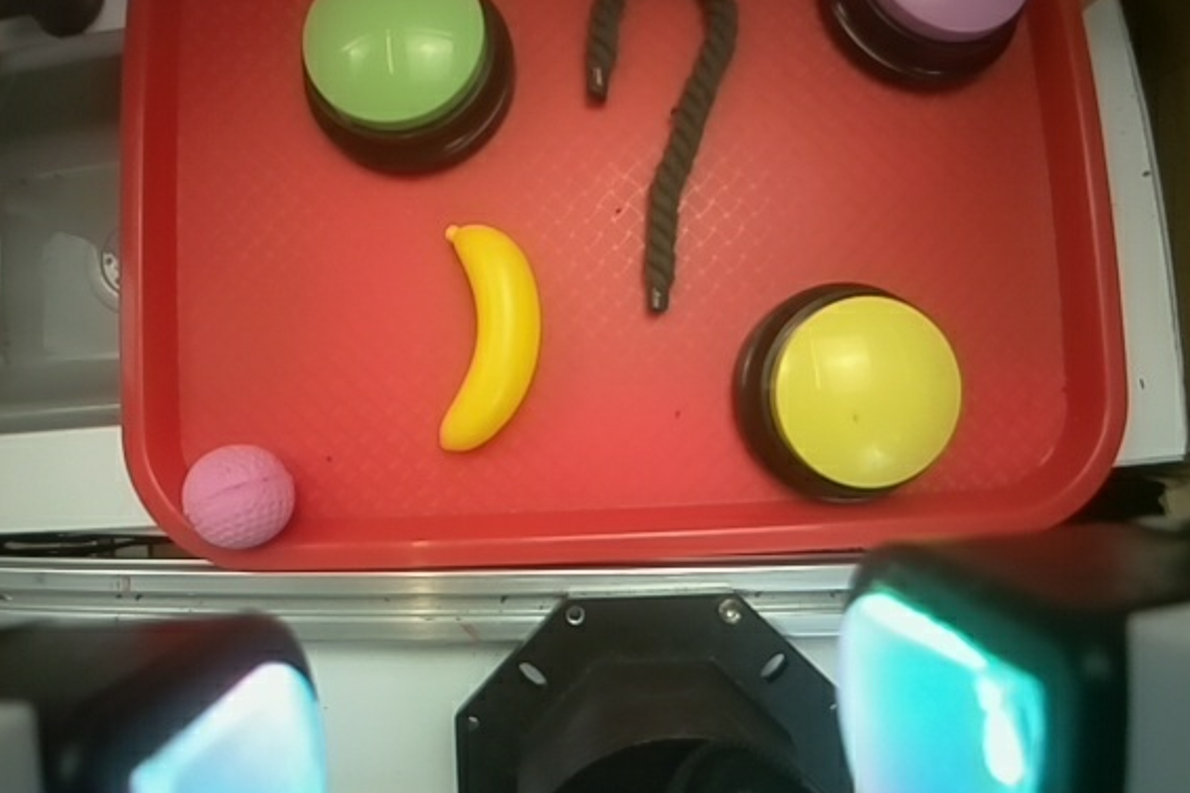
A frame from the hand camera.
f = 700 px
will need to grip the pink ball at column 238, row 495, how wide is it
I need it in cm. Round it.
Probably around 4 centimeters.
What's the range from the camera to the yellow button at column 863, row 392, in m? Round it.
The camera is 0.25 meters from the yellow button at column 863, row 392.
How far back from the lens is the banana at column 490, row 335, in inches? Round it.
10 inches, roughly.
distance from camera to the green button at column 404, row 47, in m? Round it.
The depth is 0.25 meters.
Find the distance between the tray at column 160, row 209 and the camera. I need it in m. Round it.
That's 0.27 meters.
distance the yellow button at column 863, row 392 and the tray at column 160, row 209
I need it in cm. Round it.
It comes to 29 centimeters.
